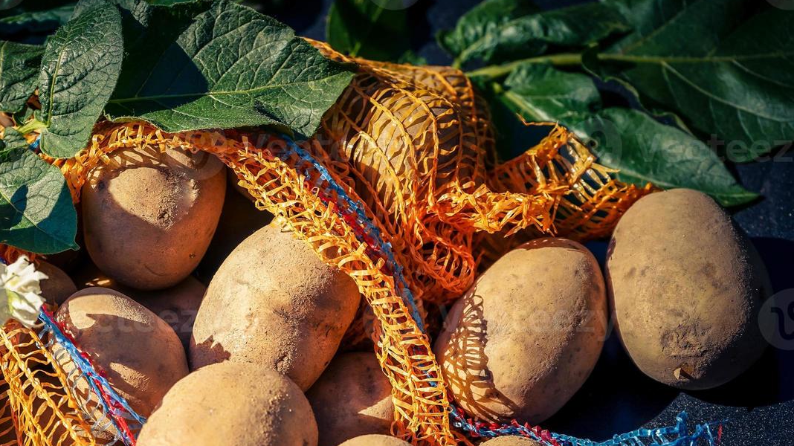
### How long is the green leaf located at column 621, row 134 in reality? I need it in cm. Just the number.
13.1

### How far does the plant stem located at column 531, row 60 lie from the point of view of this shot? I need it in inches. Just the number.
24.0

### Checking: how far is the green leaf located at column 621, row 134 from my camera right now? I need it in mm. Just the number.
571

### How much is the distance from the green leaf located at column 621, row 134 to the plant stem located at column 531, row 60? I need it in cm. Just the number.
6.8

